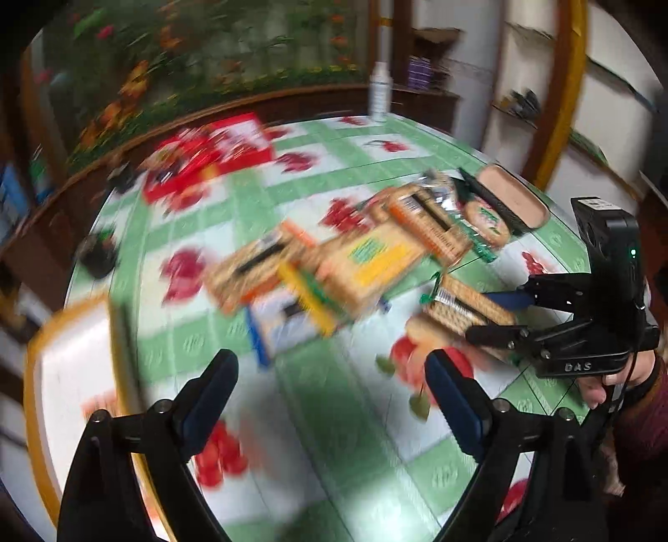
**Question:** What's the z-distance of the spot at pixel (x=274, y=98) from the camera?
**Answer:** about 1.006 meters

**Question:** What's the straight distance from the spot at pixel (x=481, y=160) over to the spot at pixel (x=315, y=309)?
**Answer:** about 0.447 meters

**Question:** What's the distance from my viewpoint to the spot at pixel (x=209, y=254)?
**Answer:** about 0.288 meters

